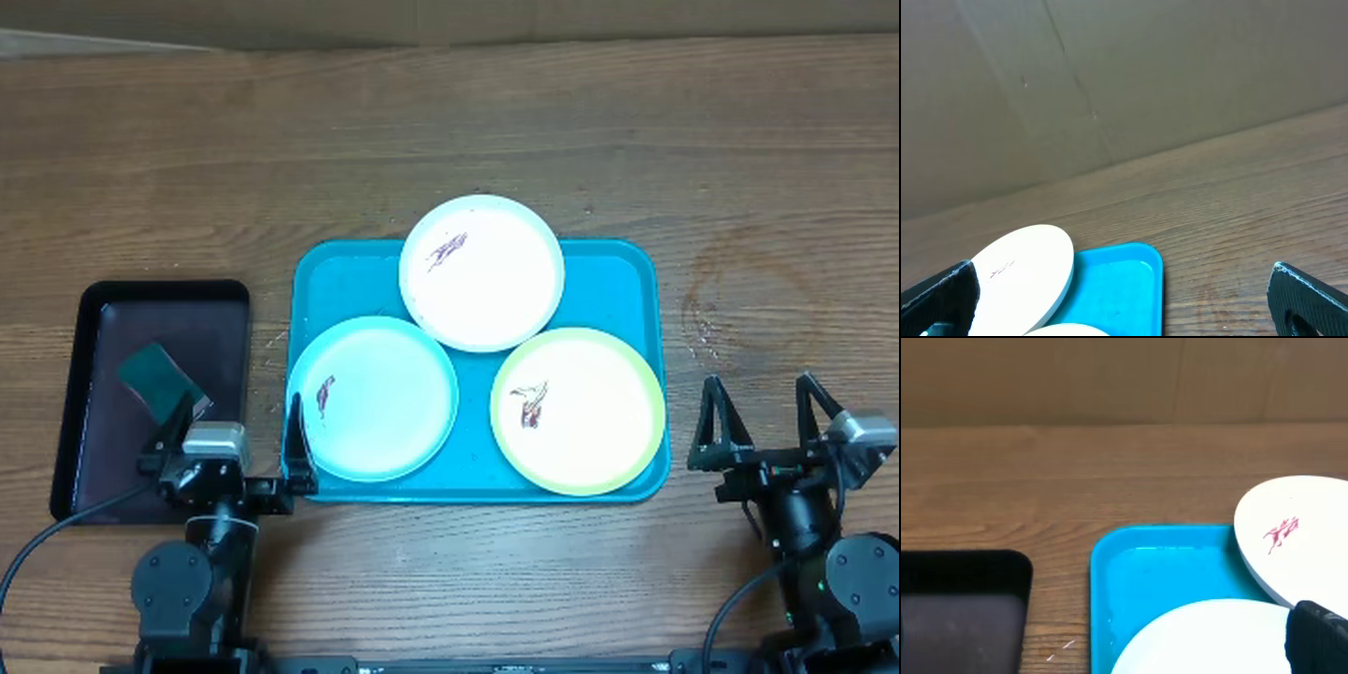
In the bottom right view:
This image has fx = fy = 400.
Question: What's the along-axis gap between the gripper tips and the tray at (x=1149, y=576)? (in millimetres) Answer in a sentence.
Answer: Measured along the approach axis, the fingertips are short of the tray at (x=1149, y=576) by 192 millimetres.

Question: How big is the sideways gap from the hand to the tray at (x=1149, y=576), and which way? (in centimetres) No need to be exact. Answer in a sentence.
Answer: To line the gripper up with the tray at (x=1149, y=576), it needs to move 5 centimetres to the right.

